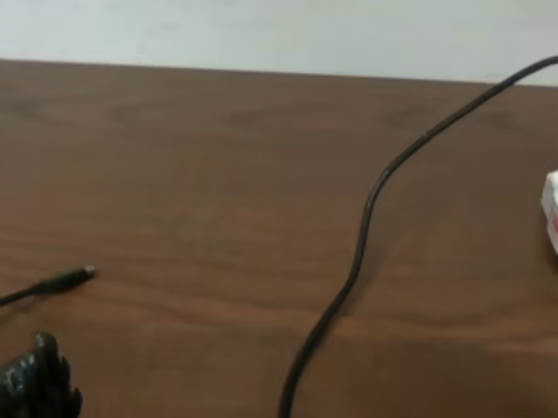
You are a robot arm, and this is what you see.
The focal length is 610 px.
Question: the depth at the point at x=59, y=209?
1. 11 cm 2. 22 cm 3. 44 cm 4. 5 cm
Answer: 3

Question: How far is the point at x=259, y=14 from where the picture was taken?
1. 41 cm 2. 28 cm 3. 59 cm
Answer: 3

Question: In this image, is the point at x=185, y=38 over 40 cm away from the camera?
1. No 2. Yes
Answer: 2

